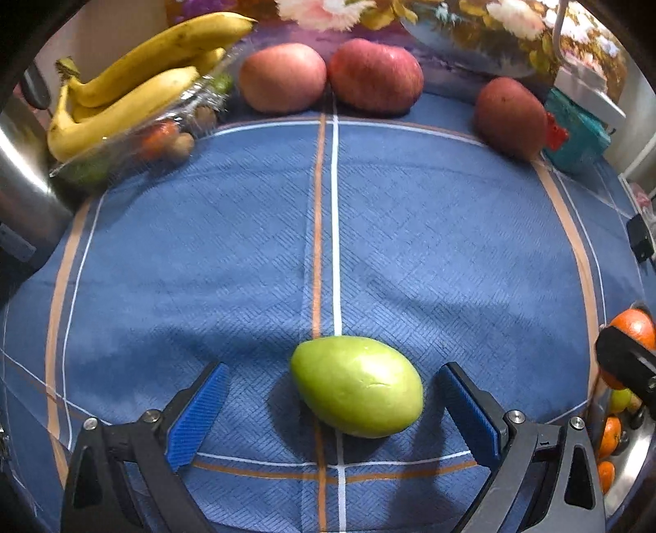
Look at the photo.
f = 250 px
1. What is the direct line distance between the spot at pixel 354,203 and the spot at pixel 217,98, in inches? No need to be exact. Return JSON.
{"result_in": 5}
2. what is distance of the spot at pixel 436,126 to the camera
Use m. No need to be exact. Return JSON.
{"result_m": 0.17}
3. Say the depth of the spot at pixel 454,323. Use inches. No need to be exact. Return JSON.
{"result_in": 5}
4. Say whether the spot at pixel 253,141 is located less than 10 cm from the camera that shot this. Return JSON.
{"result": false}
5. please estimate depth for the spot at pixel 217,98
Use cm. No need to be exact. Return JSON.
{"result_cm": 13}
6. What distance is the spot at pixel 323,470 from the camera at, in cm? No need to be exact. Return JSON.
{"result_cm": 9}
